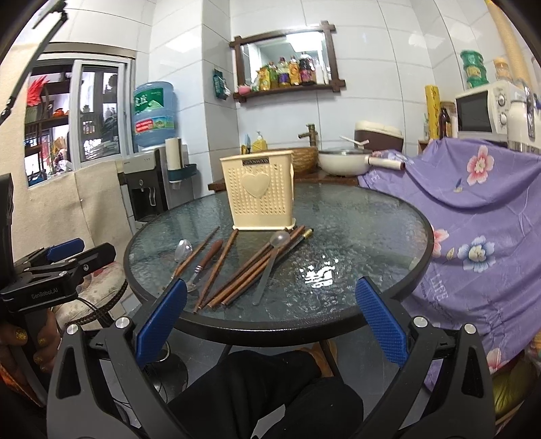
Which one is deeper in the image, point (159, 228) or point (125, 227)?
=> point (125, 227)
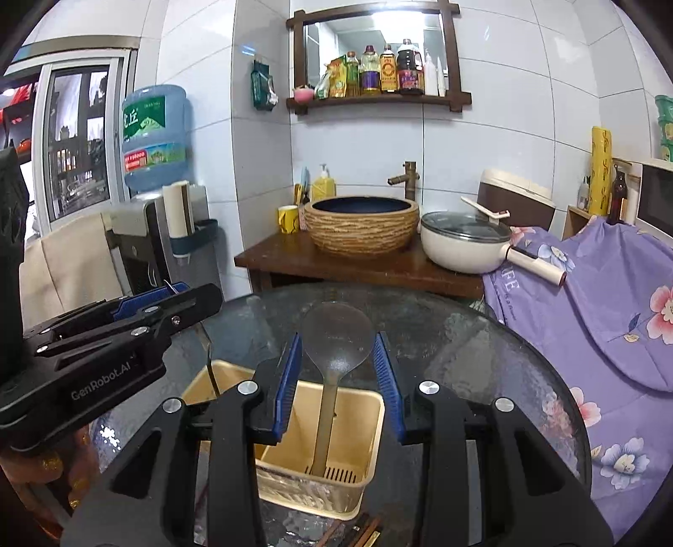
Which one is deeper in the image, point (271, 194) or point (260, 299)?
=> point (271, 194)
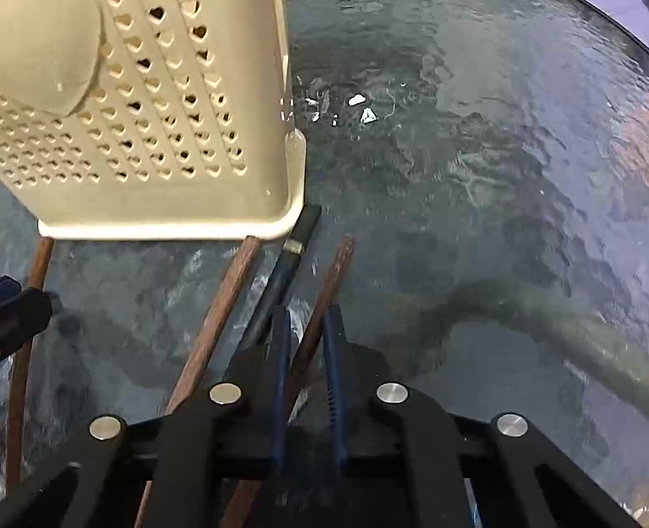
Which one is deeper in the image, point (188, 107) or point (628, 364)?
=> point (628, 364)
